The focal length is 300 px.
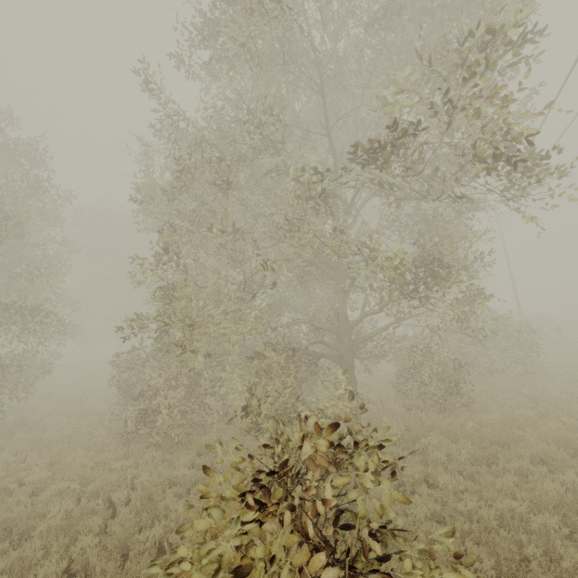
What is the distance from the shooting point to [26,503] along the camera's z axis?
7649 mm

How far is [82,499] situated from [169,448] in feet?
8.56

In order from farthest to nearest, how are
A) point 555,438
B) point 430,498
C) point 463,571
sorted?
point 555,438, point 430,498, point 463,571

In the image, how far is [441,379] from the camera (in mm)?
11619

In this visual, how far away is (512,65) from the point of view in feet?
15.1

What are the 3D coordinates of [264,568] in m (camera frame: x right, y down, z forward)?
(-0.18, 2.05, 2.18)

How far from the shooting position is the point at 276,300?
42.0ft

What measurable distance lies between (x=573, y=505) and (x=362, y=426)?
6.60 meters

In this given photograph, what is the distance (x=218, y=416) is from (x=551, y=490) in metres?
10.3

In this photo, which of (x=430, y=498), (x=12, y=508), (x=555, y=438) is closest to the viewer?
(x=430, y=498)

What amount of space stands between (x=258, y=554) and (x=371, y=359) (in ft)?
41.1

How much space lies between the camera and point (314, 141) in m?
10.9

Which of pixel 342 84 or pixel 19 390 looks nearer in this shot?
pixel 342 84

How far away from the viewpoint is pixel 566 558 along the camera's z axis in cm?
471

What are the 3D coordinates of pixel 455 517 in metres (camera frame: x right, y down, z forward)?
(3.51, 4.83, 6.25)

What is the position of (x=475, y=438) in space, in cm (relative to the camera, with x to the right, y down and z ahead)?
(566, 453, 896)

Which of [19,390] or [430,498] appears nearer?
[430,498]

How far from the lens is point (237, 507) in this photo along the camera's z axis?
363 centimetres

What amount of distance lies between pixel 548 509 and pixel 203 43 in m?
13.3

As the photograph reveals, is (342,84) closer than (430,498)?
No

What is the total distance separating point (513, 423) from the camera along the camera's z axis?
9.91m

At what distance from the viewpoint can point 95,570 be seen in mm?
5584

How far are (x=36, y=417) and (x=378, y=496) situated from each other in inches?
592
